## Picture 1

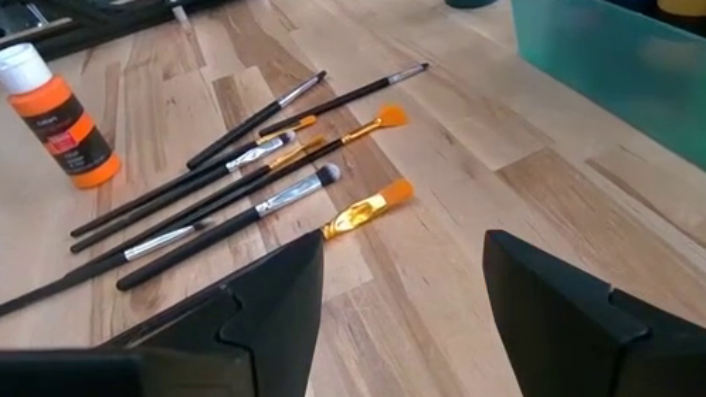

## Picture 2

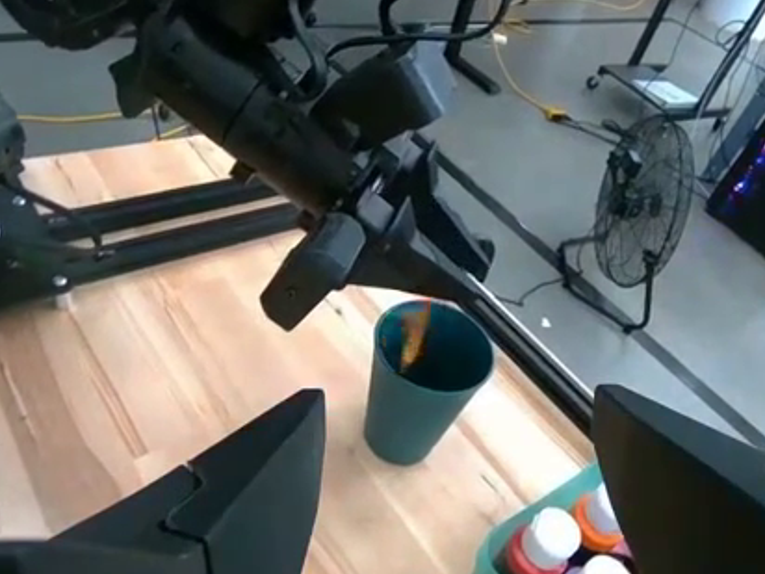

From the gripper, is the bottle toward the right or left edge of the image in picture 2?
Right
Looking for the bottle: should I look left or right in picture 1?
Left
